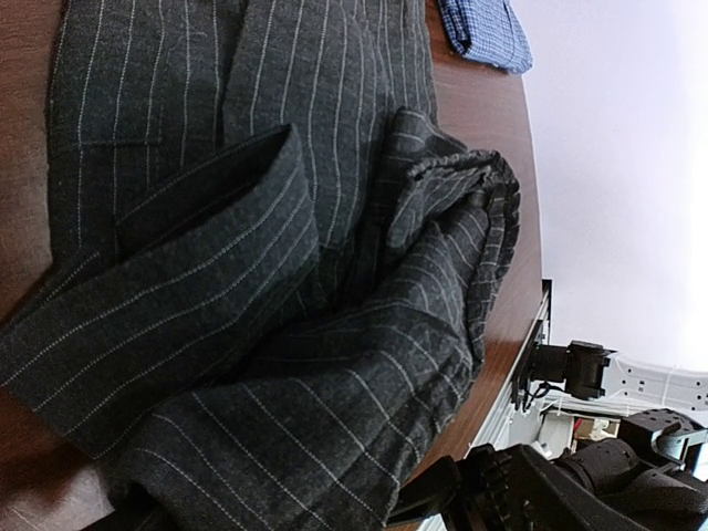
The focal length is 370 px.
What's the left-right separation from the fingertips to the pinstripe cloth at (251, 326)? Answer in a sentence.

The lateral offset of the pinstripe cloth at (251, 326) from the gripper fingertips is 0.038 meters left.

how far till the fingertips are even with the pinstripe cloth at (251, 326)
Answer in a sentence.

Along where the gripper points, the separation between its tips and the pinstripe cloth at (251, 326) is 0.036 meters.

